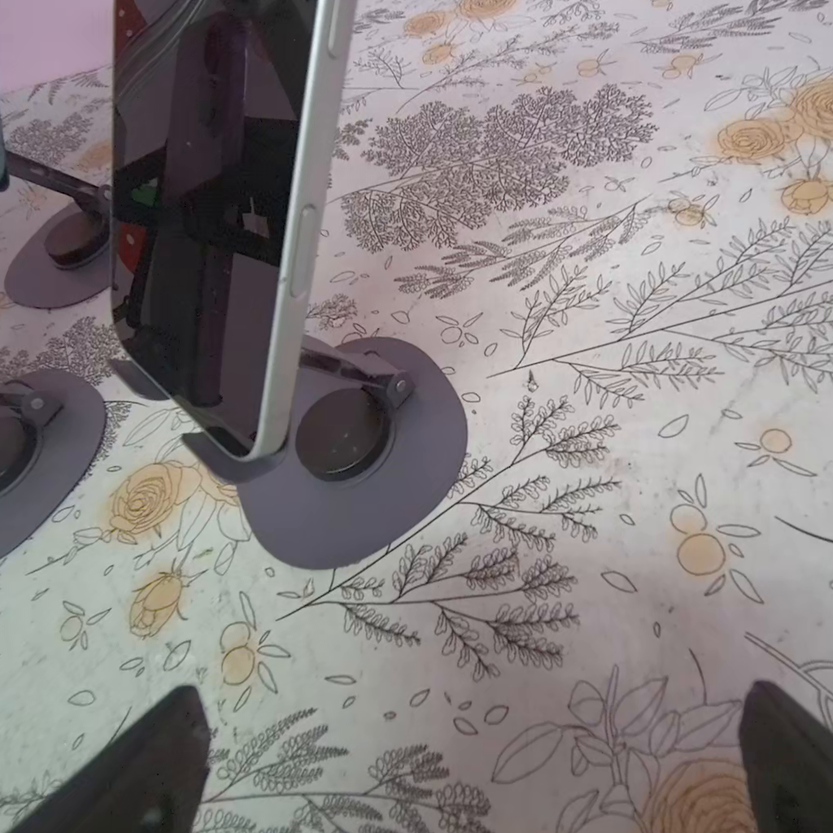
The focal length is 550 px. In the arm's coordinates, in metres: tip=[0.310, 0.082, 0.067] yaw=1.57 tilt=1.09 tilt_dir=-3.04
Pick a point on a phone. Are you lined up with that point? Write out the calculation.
Phone: at (231, 2)
Going straight down, the gripper lands at: (510, 747)
Gap right in the picture: about -0.030 m
Gap up in the picture: about 0.101 m
Picture right, in the arm's axes = (cos(yaw), sin(yaw)) = (cos(1.57), sin(1.57)) = (0.001, 1.000)
Picture up, in the arm's axes = (-sin(yaw), cos(yaw)) = (-1.000, 0.001)
Move = gap right * picture right + gap up * picture up = -0.030 * (0.001, 1.000) + 0.101 * (-1.000, 0.001) = (-0.101, -0.030) m
Target = tip + move = (0.310, 0.082) + (-0.101, -0.030) = (0.209, 0.052) m
Distance to move = sqrt((-0.101)^2 + (-0.030)^2) = 0.105 m
Lined up (within 0.02 m)? 0.105 >= 0.02, so no
